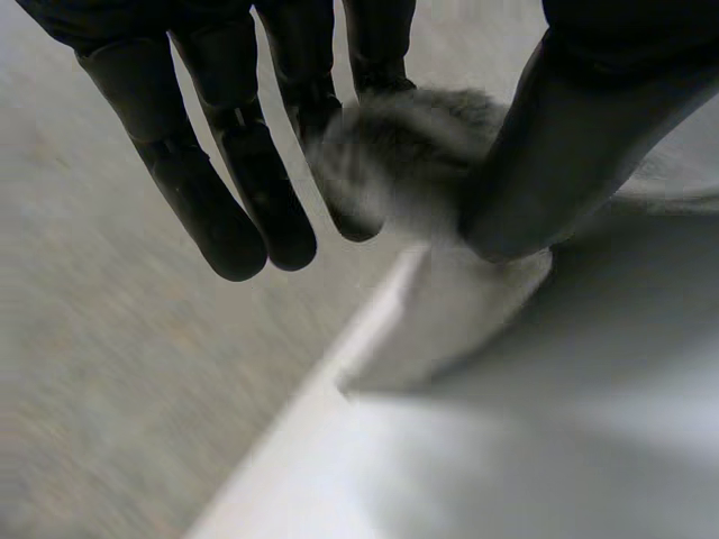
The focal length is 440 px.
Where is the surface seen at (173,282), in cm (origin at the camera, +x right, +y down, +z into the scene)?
(-21.6, 1.1, 50.9)

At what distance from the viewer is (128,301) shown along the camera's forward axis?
1.612 ft

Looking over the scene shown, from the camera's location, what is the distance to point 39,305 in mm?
463

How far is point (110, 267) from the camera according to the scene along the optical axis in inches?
19.26

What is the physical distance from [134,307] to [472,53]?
0.61 m

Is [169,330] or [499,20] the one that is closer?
[169,330]

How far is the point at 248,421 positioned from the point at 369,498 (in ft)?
1.03

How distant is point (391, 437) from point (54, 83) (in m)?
0.53

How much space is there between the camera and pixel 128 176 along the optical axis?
505 mm

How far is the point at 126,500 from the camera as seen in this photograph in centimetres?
47.0

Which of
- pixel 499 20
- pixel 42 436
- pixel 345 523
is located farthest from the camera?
pixel 499 20

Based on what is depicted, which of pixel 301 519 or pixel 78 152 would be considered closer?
pixel 301 519

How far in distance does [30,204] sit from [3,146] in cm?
6.8

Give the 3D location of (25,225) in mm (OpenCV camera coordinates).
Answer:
(-358, -51, 466)

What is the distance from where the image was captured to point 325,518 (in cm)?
26.4

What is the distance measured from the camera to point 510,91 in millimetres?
706

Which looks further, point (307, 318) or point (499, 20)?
point (499, 20)

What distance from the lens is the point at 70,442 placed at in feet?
1.51

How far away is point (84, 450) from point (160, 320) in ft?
0.50

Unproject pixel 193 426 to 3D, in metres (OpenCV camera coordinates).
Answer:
(-0.190, 0.174, 0.499)

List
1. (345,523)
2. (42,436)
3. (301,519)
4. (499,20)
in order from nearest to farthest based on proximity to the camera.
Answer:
(345,523), (301,519), (42,436), (499,20)

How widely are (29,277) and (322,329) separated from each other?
32.5 cm

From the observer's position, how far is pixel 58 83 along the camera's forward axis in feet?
1.61
